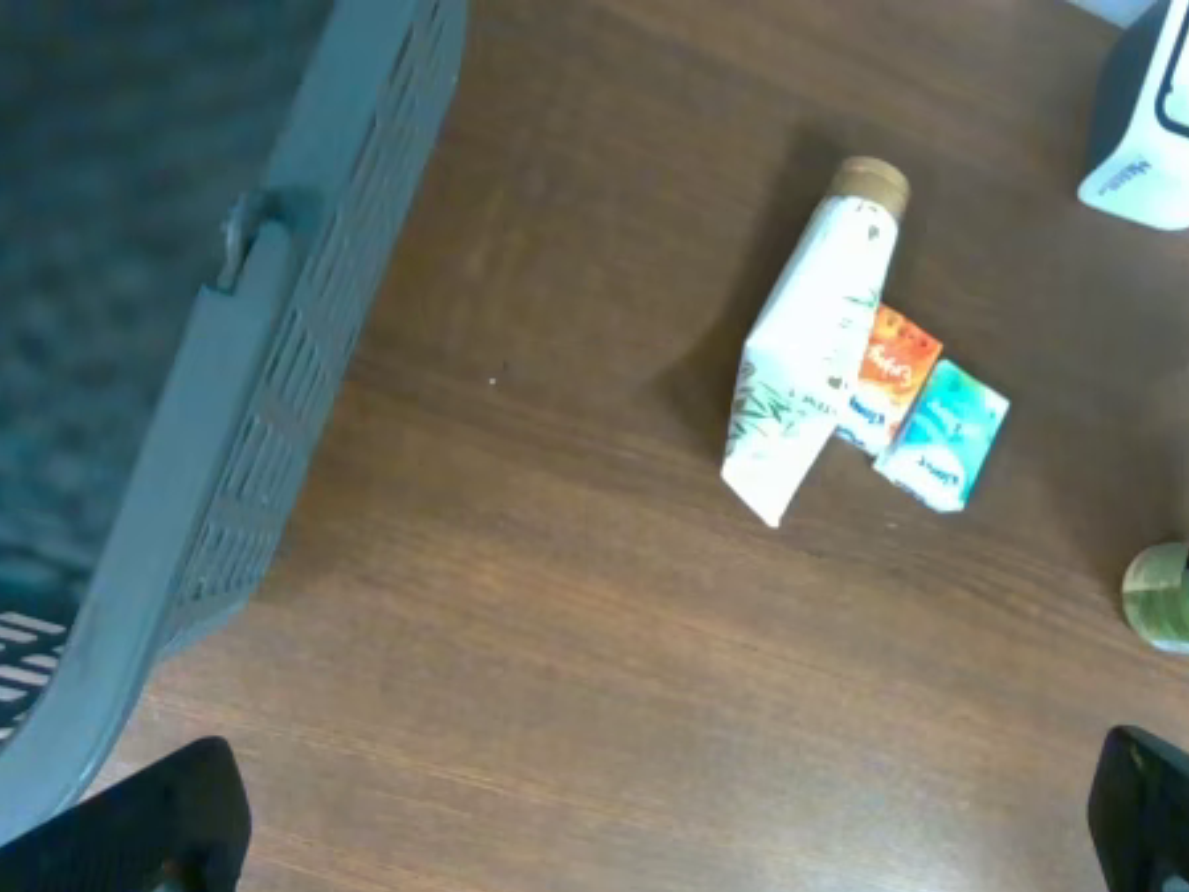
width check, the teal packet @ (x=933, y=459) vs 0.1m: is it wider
No

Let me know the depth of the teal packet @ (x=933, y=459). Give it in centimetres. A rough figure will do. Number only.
49

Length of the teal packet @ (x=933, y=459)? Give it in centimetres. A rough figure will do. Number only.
8

